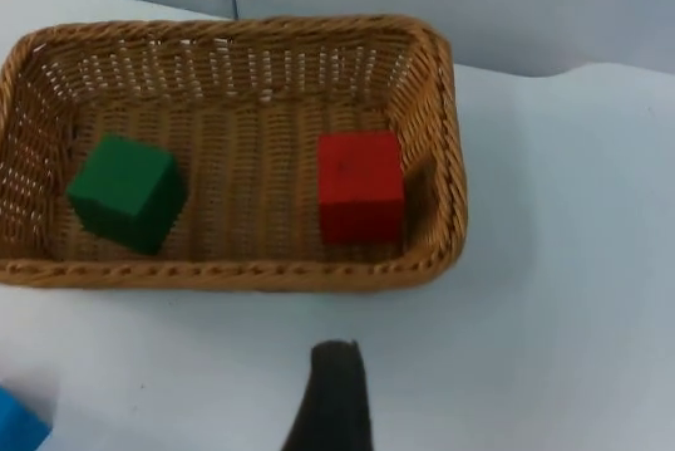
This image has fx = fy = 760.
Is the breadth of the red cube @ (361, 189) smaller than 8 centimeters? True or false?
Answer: true
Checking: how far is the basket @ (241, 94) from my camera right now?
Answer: From the lens, the basket @ (241, 94) is about 54.3 centimeters away.
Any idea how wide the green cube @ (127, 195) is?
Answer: The physical width of the green cube @ (127, 195) comes out to 6.7 centimeters.
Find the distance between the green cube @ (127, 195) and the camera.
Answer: The depth of the green cube @ (127, 195) is 45.2 centimeters.
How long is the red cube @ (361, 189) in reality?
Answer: At full length, the red cube @ (361, 189) measures close to 6.8 centimeters.
